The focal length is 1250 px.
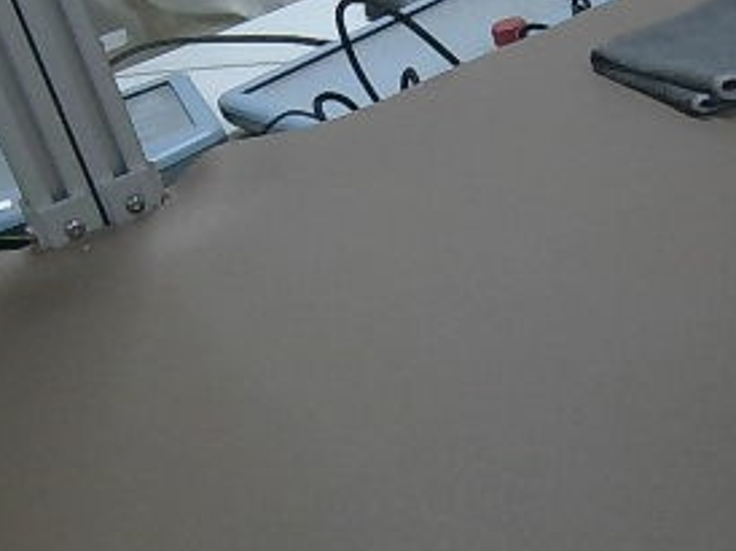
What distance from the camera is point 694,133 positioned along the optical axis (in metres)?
0.585

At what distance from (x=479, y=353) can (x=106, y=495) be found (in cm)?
14.2

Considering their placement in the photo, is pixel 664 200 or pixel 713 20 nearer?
pixel 664 200

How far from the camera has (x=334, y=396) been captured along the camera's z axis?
0.463 meters

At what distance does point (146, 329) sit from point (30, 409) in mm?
61

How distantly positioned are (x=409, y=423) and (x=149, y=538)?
0.094 m

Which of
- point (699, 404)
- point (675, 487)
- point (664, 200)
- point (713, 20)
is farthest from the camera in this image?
point (713, 20)

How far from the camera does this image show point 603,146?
0.597 m

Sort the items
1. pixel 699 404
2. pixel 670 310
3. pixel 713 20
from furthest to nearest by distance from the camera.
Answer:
pixel 713 20, pixel 670 310, pixel 699 404

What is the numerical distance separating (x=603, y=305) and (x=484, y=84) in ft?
0.918

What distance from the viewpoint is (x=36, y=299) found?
24.30 inches

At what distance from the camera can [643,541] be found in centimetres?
34.6

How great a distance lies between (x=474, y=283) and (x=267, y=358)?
89 millimetres

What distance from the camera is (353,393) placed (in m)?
0.461

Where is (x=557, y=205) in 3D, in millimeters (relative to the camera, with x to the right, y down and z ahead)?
(84, -31, 554)

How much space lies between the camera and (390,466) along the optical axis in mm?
414

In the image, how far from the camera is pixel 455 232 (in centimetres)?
55.7

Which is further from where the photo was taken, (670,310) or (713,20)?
(713,20)

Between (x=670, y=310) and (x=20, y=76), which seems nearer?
(x=670, y=310)

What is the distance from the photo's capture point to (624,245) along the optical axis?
0.503 meters

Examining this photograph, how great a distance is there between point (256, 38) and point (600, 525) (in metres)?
0.996

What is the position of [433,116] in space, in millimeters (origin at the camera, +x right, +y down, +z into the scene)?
(37, -88, 695)

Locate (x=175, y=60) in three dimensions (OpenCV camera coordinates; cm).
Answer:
(-19.4, -22.0, 132.0)
